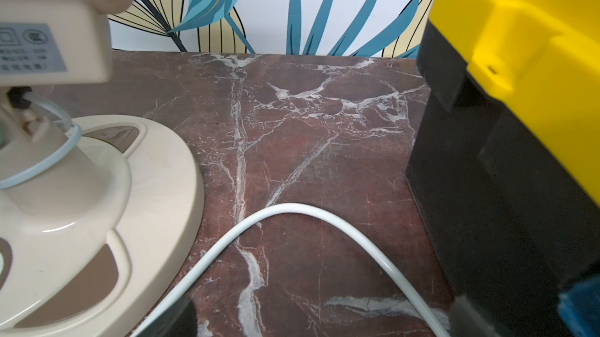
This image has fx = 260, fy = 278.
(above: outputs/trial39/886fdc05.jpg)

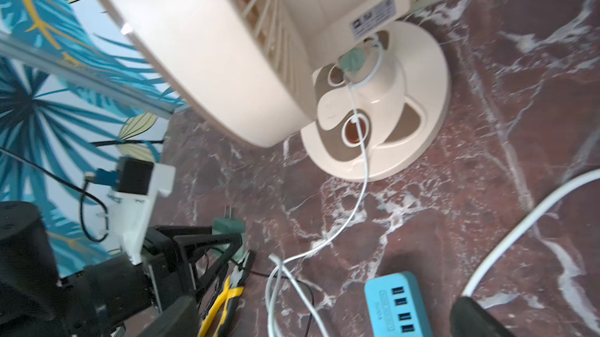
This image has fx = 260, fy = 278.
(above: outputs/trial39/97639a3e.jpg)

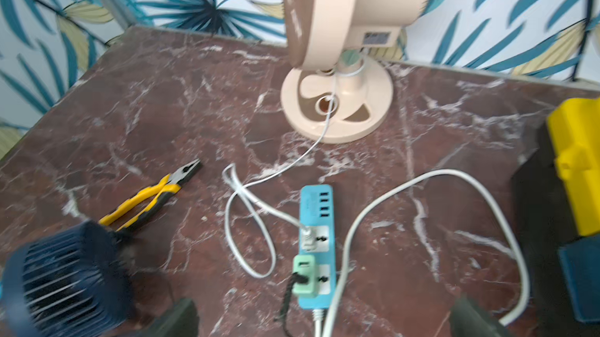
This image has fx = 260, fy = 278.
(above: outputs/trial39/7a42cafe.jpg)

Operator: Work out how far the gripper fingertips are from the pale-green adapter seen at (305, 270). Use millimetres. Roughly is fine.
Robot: About 224 mm.
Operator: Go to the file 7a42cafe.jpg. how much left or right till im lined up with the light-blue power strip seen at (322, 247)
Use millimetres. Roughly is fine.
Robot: Left 3 mm.
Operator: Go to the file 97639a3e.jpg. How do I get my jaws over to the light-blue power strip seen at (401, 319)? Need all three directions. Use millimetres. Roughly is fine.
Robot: Right 76 mm, down 159 mm, forward 105 mm.
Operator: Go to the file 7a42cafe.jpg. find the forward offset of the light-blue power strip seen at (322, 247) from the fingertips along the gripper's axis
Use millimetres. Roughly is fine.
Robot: About 212 mm.
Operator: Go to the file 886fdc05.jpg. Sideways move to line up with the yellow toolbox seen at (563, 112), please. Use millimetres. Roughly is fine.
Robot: Right 73 mm.
